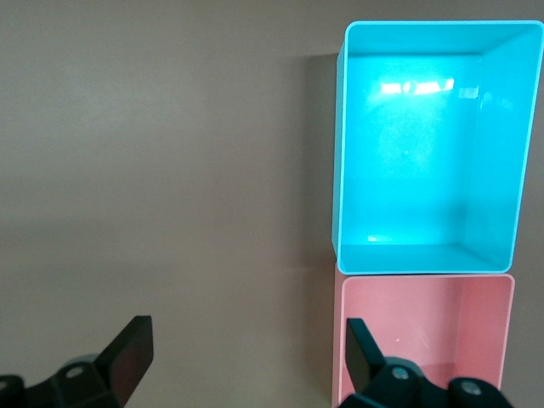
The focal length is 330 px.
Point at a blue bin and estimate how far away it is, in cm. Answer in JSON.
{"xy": [437, 95], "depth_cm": 49.9}
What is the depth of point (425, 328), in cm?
56.9
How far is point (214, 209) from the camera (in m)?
0.530
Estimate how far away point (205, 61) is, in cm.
48.7
